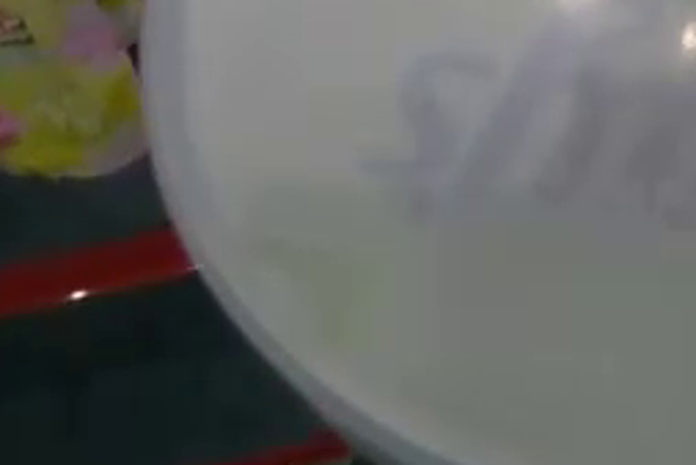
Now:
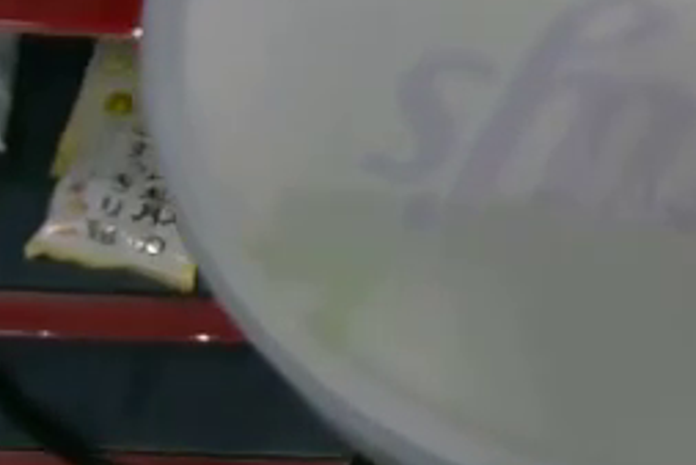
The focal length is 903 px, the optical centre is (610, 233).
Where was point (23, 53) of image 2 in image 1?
out of view
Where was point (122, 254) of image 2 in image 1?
out of view
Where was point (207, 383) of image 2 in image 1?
[48, 429]
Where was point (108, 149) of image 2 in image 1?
out of view
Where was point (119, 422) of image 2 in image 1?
out of view
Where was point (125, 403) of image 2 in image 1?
out of view
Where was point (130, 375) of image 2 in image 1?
out of view
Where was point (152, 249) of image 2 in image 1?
out of view
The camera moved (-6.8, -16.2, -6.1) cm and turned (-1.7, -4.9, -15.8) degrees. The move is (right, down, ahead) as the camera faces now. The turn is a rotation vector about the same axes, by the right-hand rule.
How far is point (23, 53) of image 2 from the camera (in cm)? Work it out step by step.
Match in image 1: out of view, so can't triangulate
Estimated depth ≈ 79.0 cm
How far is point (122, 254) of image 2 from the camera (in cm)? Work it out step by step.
Match in image 1: out of view, so can't triangulate
Estimated depth ≈ 71.1 cm
